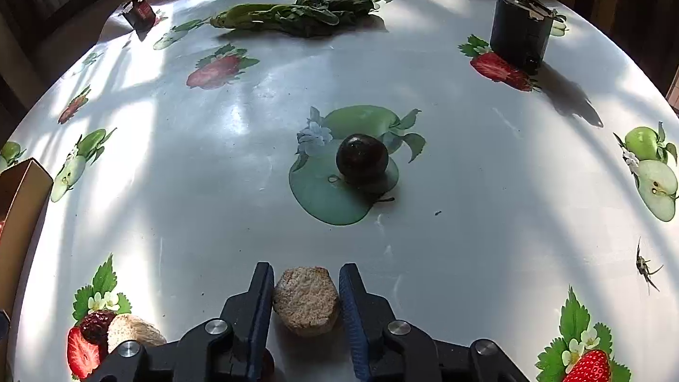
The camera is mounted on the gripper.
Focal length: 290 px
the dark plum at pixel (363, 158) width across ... 2.7 centimeters
